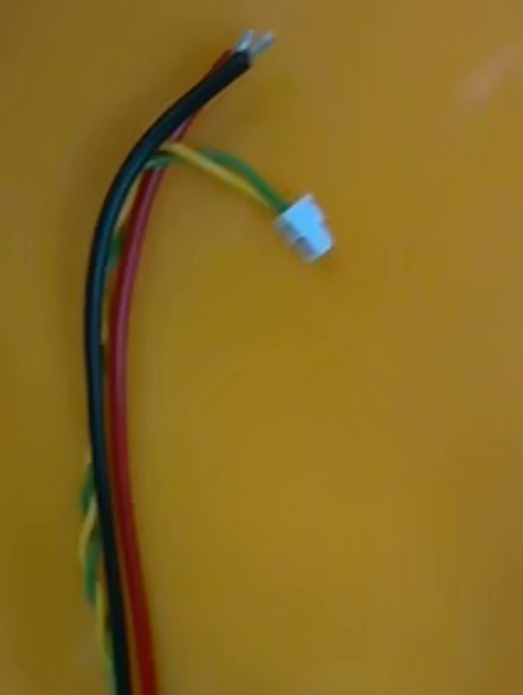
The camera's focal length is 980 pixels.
### Camera-to-spot at x=154, y=329 range?
a. 7.2 centimetres
b. 11.2 centimetres
b.

### Find the distance between the spot at x=99, y=600 and the camera.
a. 22.2 centimetres
b. 11.5 centimetres
b.

### Please report the distance between the lens and the spot at x=270, y=35.
a. 3.8 centimetres
b. 6.3 centimetres
c. 10.6 centimetres
d. 17.8 centimetres
c.

